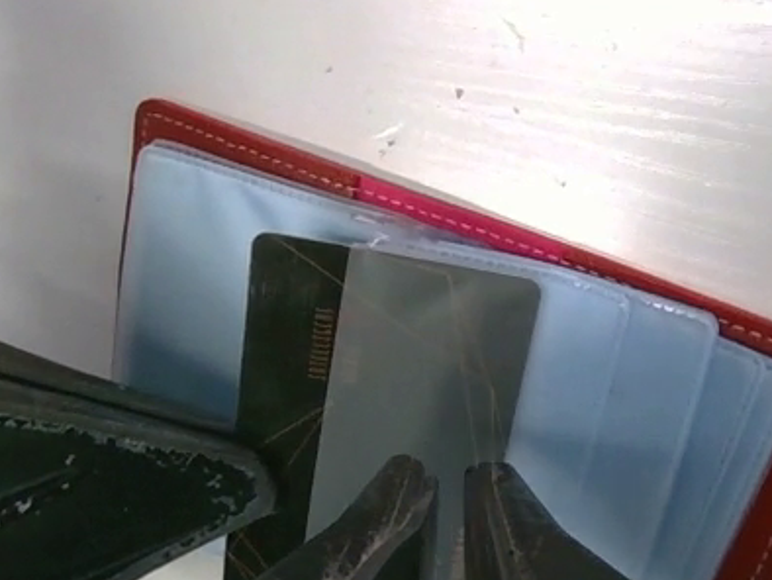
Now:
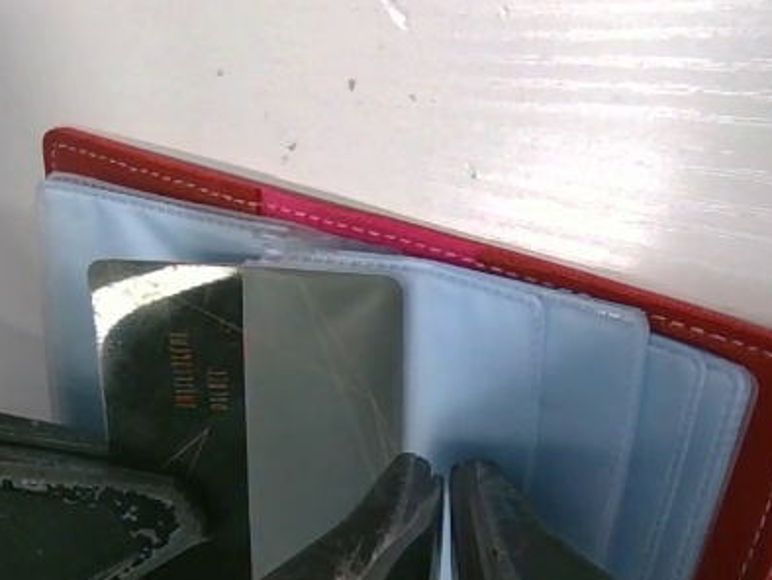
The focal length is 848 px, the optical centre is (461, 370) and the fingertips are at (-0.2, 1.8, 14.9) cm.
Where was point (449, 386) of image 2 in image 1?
[534, 374]
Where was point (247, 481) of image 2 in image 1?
[316, 461]
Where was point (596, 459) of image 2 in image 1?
[656, 445]
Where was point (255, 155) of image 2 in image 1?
[354, 145]
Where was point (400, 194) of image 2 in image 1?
[492, 194]
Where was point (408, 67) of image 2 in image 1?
[516, 84]
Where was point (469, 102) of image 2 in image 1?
[569, 120]
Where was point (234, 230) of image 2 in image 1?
[332, 211]
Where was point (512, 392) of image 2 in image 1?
[588, 382]
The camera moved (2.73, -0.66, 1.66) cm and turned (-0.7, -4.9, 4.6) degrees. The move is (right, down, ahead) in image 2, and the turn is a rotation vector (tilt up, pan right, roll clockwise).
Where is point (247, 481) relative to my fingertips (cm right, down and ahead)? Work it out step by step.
Match in image 1: (316, 461)
Lens distortion: small
Without the rotation = (316, 461) rotated by (0.7, 4.9, -4.6) degrees = (397, 458)
Shift in x = 397 - 247 = 150 px
Pixels from centre = 397 - 461 = -64 px
Depth = (focal length · move right - pixels from centre · move ahead) / shift = (848 · 2.73 - (-64) · 1.66) / 150 = (2315.04 - (-106.24)) / 150 = 2421.28 / 150 = 16.1 cm
Right of the camera = (x - centre x) · depth / focal length = (247 - 461) · 16.1 / 848 = -4.1 cm
Down from the camera = (y - centre y) · depth / focal length = (481 - 370) · 16.1 / 848 = 2.1 cm
Offset = (right, down, depth) - fingertips = (-4.1, 2.1, 16.1) - (-0.2, 1.8, 14.9) = (-3.9, 0.3, 1.2) cm
Between the fingers? maybe
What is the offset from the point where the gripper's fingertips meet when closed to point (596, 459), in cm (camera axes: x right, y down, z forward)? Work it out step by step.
Match in image 1: (656, 445)
Lens distortion: small
Without the rotation = (656, 445) rotated by (0.7, 4.9, -4.6) degrees = (739, 417)
Shift in x = 739 - 596 = 143 px
Pixels from centre = 739 - 461 = 278 px
Depth = (focal length · move right - pixels from centre · move ahead) / shift = (848 · 2.73 - 278 · 1.66) / 143 = (2315.04 - 461.48) / 143 = 1853.56 / 143 = 13.0 cm
Right of the camera = (x - centre x) · depth / focal length = (596 - 461) · 13.0 / 848 = 2.1 cm
Down from the camera = (y - centre y) · depth / focal length = (459 - 370) · 13.0 / 848 = 1.4 cm
Offset = (right, down, depth) - fingertips = (2.1, 1.4, 13.0) - (-0.2, 1.8, 14.9) = (2.3, -0.4, -1.9) cm
Between the fingers? maybe
